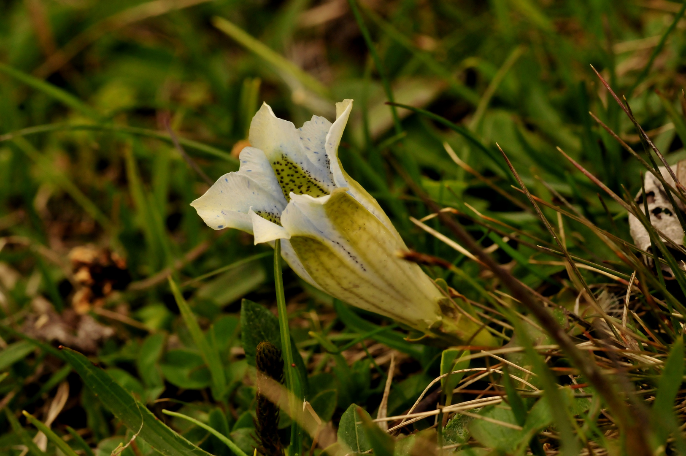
Camera-to-green leaf at [201, 343] range?
1: 11 inches
2: 6 inches
2
When you look at this photo, can you tell me which of the two, the yellowish green corolla tube or the surface at [682, 43], is positioned farther away from the camera that took it?
1: the yellowish green corolla tube
2: the surface at [682, 43]
2
quick check: the flower petal at [358, 257] or the surface at [294, 289] closer to cam?
1: the surface at [294, 289]
2: the flower petal at [358, 257]
2
In this image, is the pale blue petal at [236, 202] over 2 inches away from the camera?
1: Yes
2: No
1
I want to know how far the surface at [234, 196] is from the camera.
1: 16 inches
2: 5 inches
3: 9 inches
2
Say the depth of the surface at [352, 229].
1: 3 inches
2: 5 inches
2
